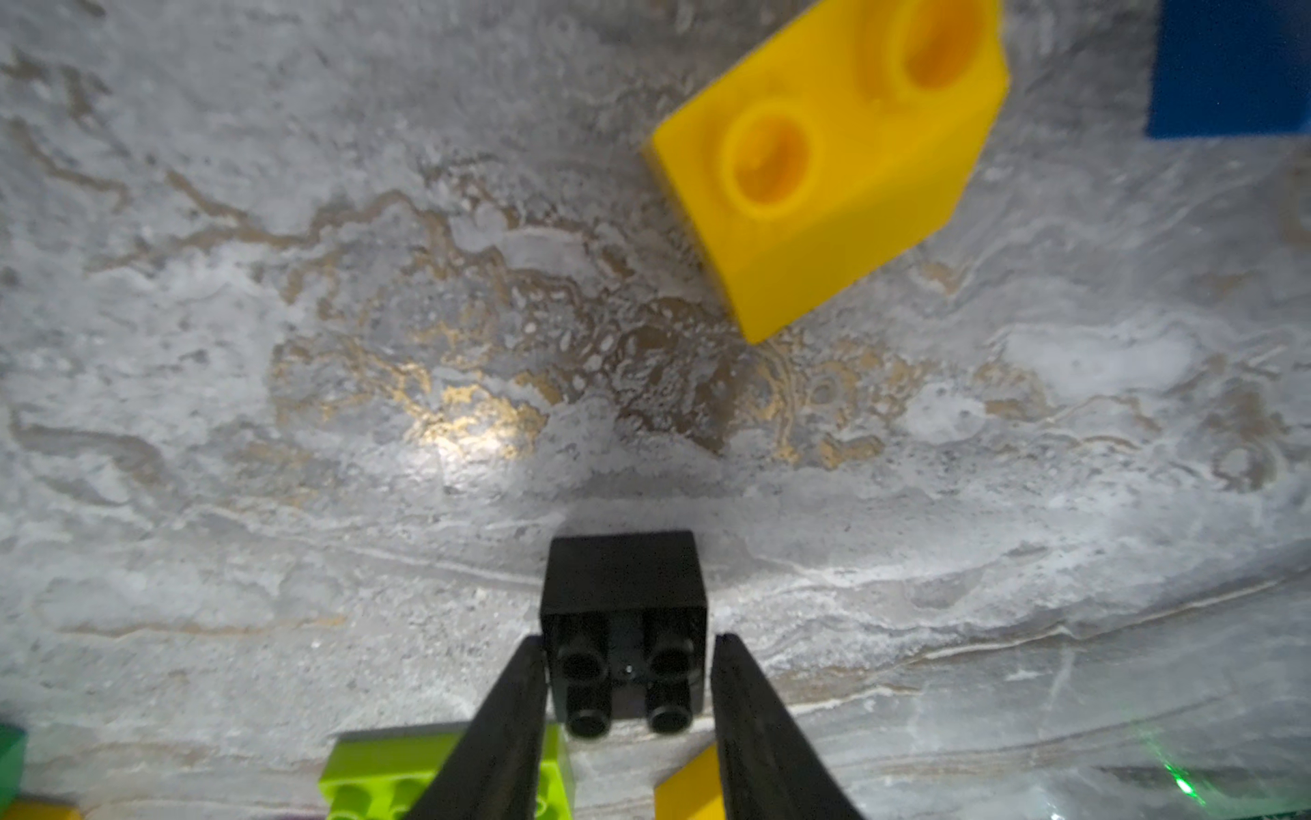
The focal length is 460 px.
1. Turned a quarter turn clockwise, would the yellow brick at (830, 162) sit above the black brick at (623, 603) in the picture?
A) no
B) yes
A)
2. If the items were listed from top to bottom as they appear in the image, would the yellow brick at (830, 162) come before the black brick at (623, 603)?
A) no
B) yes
B)
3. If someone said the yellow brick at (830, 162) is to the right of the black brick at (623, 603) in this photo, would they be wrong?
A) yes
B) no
B)
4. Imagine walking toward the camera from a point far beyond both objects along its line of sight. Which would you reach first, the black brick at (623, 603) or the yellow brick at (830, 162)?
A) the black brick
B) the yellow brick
A)
